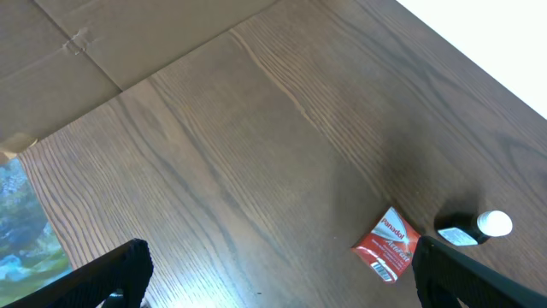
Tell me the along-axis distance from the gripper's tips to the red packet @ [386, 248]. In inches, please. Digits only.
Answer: 8.9
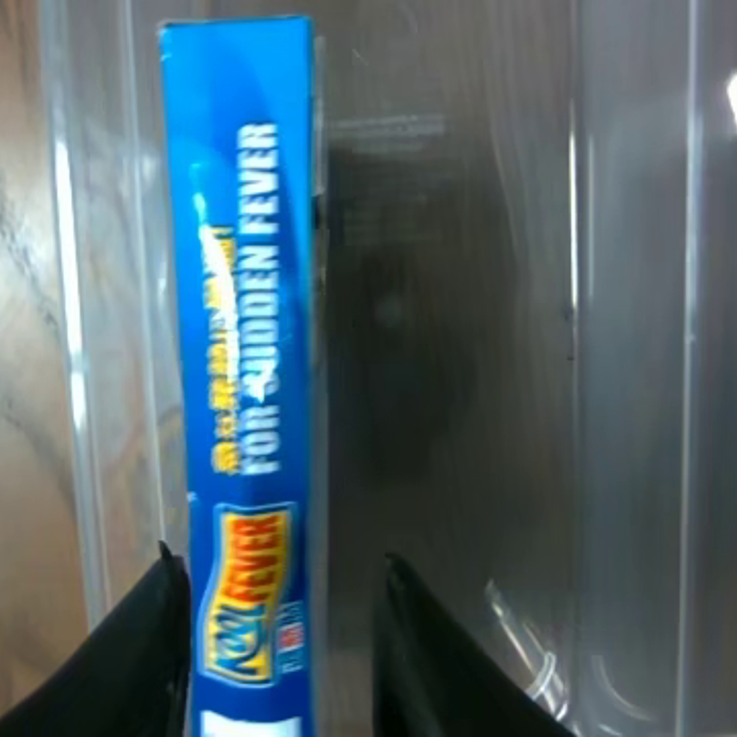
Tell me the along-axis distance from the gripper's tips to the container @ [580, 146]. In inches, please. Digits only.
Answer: 5.5
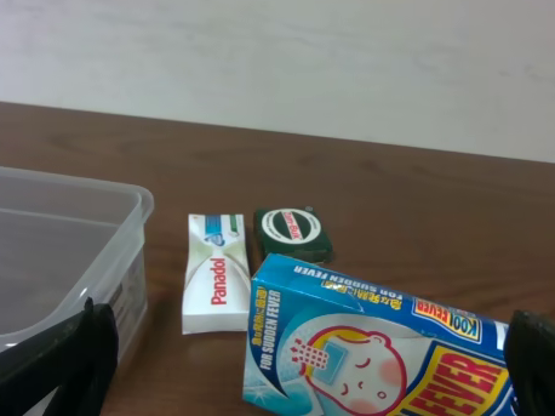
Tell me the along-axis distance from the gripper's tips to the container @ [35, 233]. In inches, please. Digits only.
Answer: 7.0
